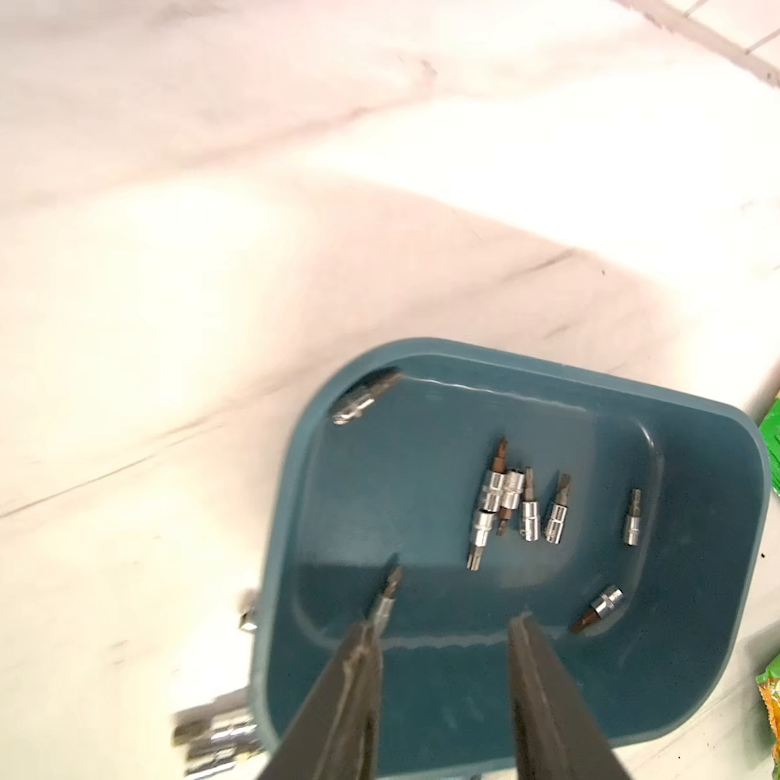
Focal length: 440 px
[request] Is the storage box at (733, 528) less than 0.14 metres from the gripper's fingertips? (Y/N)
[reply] N
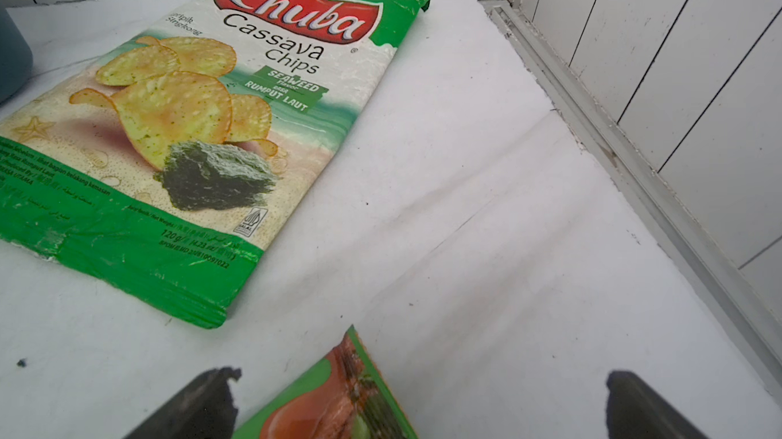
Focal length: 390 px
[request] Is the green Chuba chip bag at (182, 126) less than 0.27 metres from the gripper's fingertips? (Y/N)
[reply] Y
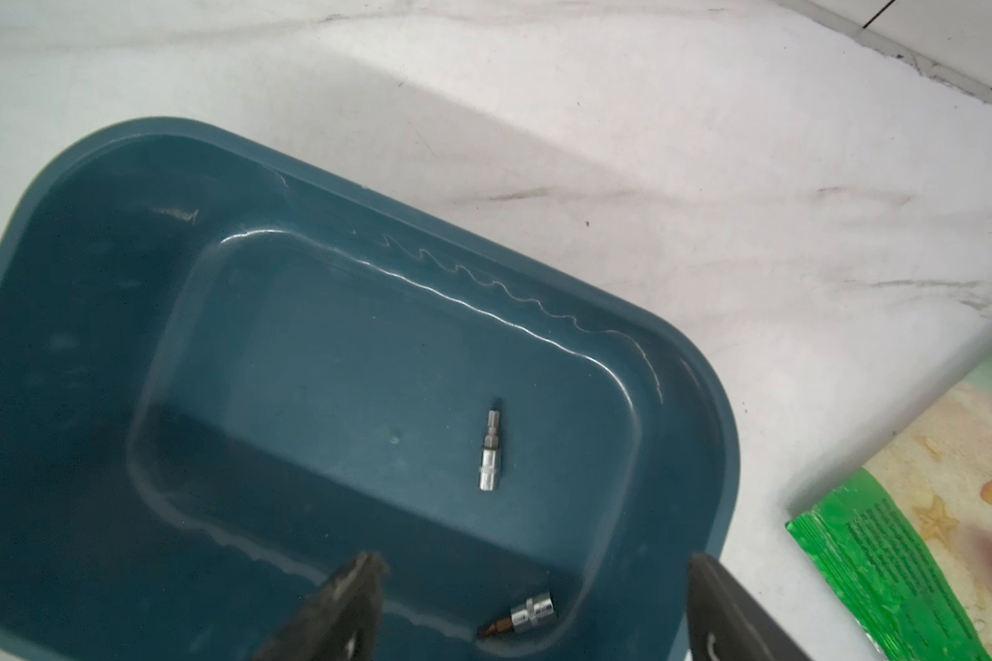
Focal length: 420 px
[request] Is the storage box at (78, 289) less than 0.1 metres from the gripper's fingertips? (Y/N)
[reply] N
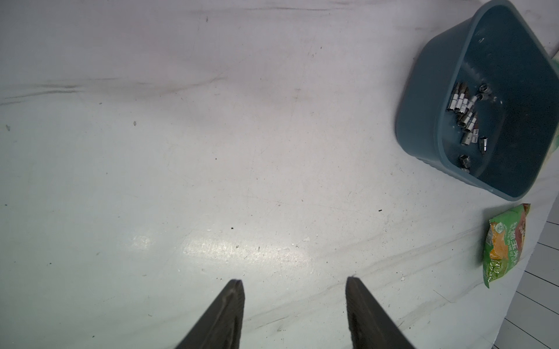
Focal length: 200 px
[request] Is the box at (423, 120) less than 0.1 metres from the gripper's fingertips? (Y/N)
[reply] N
